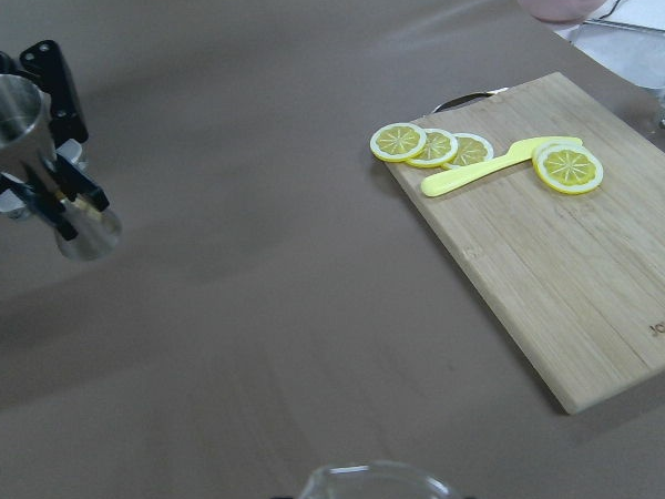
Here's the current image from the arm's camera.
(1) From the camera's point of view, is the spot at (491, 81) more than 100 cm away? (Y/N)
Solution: N.
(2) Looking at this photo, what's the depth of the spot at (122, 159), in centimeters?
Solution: 58.4 cm.
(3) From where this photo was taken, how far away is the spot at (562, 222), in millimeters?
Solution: 449 mm.
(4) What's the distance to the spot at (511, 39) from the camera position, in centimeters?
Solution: 67.1 cm.
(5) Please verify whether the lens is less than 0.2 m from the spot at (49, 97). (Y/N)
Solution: N.
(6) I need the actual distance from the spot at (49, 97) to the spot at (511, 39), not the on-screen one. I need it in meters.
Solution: 0.579 m.
